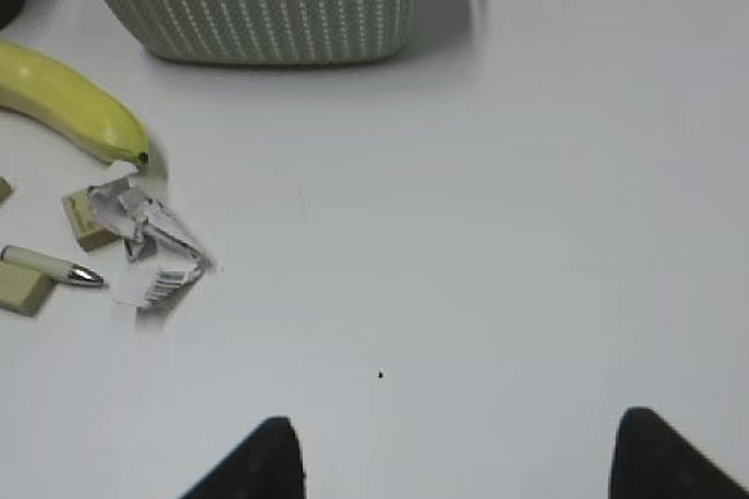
Query: Looking down the gripper's axis, how far ahead of the tips is the eraser at pixel (18, 289) (meters)? Roughly is fine. Just the number.
Result: 0.25
Query: For the eraser at pixel (18, 289), what's the left/right correction for the gripper (meters)? Roughly is fine. Just the number. Positive means left.
Result: +0.22
